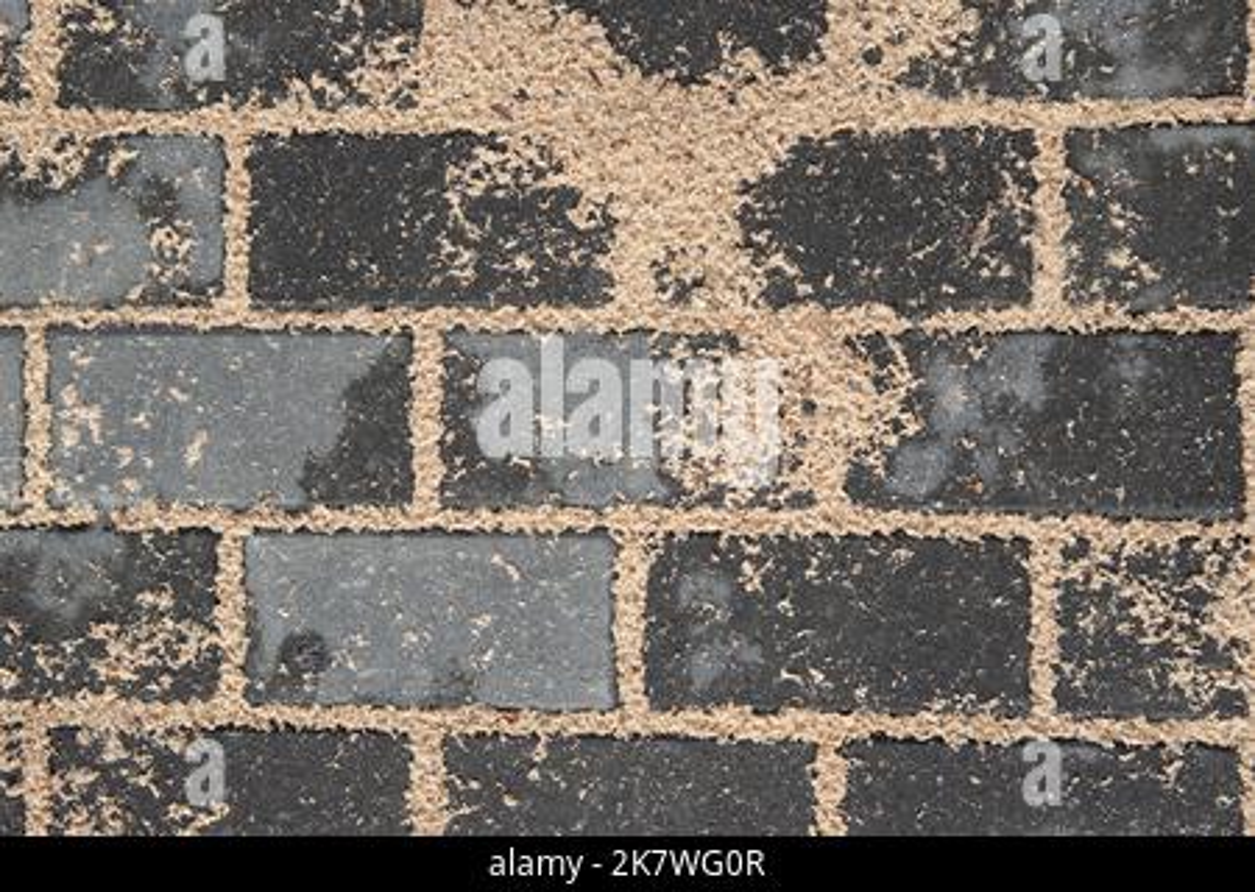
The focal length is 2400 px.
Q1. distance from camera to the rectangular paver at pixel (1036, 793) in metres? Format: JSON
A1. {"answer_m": 1.23}

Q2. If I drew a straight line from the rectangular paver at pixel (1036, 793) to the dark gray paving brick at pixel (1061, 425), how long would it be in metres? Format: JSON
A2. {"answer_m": 0.19}

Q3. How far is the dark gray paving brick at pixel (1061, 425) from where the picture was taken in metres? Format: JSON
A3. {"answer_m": 1.22}

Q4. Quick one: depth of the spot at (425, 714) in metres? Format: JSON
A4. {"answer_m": 1.24}

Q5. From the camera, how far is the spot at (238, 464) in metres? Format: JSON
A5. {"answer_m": 1.24}

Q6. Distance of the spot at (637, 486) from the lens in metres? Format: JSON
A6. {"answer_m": 1.23}

